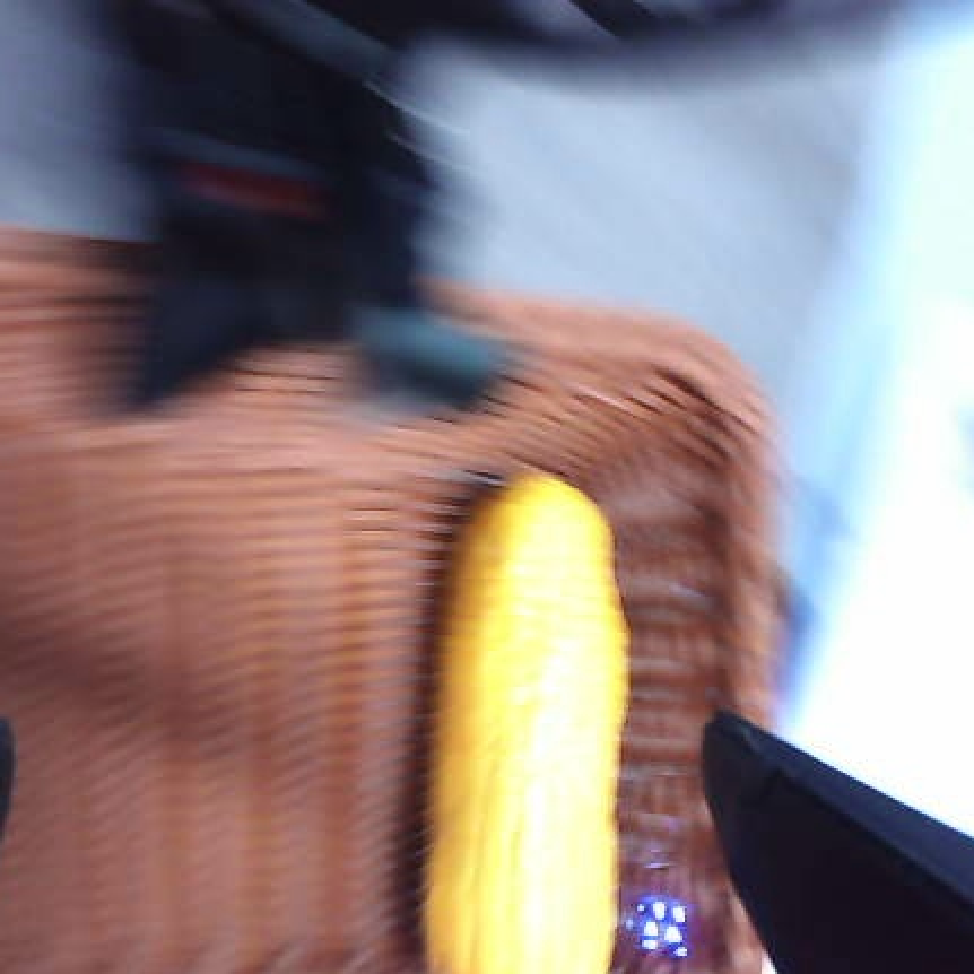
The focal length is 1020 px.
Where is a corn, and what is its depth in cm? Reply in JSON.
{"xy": [525, 746], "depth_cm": 26.6}
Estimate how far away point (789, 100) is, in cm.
47.0
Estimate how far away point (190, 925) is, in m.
0.272
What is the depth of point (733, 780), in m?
0.117
